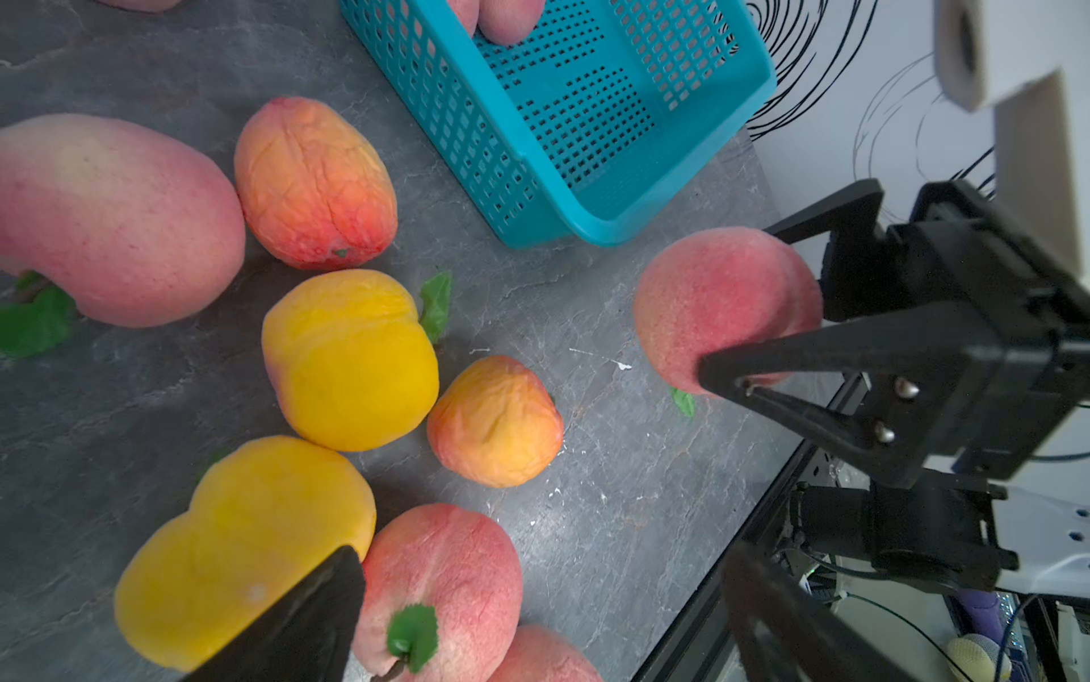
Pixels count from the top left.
Query: Printing this photo line by line beginning at the top, would the leaf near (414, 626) start printing later than the wrinkled orange-red peach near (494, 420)?
Result: yes
Query: Rotate this image 180 degrees: would the wrinkled orange-red peach then appear higher than the leaf?
Result: no
